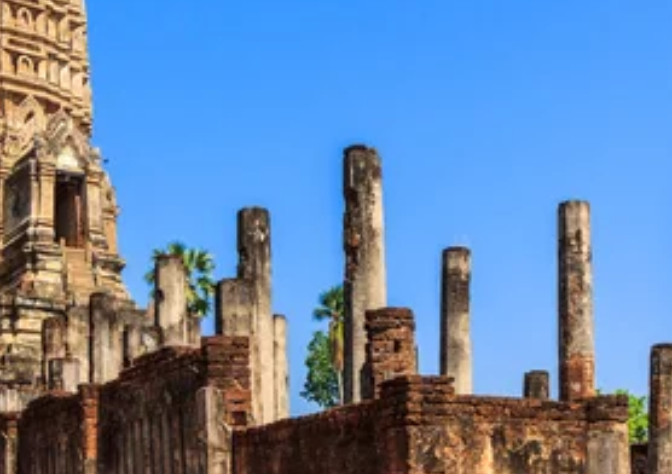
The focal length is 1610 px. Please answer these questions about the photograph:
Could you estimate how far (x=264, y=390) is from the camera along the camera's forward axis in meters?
19.6

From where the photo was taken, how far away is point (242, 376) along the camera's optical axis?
15.5m

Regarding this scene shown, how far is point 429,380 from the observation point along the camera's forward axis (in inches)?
491

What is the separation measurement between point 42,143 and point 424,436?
25580 millimetres

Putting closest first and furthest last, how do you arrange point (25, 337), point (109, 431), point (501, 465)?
point (501, 465)
point (109, 431)
point (25, 337)

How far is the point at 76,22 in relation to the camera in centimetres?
4207

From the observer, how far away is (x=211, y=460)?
15.3m

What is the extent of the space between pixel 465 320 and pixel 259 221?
116 inches

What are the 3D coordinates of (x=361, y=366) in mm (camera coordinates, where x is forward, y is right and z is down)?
(19018, 302, 1516)

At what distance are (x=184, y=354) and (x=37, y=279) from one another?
785 inches

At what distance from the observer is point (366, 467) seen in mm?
12908

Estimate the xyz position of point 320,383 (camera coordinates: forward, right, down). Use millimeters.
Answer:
(61713, -579, 5550)

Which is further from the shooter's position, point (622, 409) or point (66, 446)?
point (66, 446)

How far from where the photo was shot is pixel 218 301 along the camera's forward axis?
1878 centimetres

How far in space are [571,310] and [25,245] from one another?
19.1 metres

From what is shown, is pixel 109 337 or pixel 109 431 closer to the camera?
pixel 109 431

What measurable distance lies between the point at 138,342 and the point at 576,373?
26.8 ft

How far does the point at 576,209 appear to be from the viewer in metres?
19.6

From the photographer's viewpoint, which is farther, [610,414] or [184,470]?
[184,470]

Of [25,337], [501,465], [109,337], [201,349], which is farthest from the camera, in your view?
[25,337]

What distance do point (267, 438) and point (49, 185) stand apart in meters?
22.7

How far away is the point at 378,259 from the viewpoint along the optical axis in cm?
1922

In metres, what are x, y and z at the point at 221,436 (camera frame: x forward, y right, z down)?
(15.34, -1.07, 1.87)
